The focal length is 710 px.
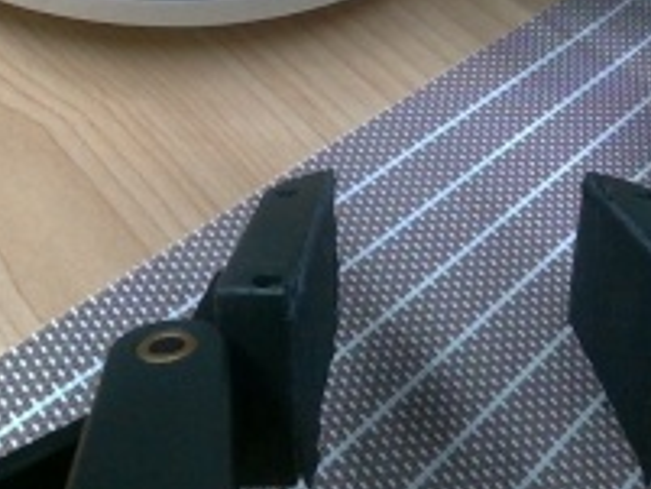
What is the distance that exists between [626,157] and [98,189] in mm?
118

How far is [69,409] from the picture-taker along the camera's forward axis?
0.124 meters

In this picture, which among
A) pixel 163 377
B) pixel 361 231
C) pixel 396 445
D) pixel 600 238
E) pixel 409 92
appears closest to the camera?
pixel 163 377

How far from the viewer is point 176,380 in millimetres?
67

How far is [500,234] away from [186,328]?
0.089 meters

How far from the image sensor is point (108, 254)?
139 mm

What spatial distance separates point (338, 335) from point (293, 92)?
2.41 inches

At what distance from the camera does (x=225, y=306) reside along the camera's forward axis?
0.241 ft

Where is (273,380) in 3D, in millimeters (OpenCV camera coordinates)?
(-5, 14, 74)

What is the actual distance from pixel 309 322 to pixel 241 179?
7.4cm

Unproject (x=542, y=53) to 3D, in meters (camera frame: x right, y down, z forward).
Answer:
(0.056, -0.050, 0.176)

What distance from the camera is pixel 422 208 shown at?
0.488 ft

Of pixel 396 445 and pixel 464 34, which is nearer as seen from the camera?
pixel 396 445

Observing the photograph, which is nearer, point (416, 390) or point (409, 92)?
point (416, 390)

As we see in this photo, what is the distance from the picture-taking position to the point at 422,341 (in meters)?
0.133

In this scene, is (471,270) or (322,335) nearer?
(322,335)

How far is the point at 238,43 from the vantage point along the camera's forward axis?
0.170 m

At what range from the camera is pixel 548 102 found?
0.167 m

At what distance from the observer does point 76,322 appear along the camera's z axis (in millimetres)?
132

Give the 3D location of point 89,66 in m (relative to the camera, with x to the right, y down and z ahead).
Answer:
(-0.054, -0.041, 0.163)

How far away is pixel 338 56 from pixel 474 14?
4.1 cm

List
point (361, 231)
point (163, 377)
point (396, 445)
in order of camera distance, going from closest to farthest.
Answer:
point (163, 377) < point (396, 445) < point (361, 231)

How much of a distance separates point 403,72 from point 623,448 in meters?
0.097
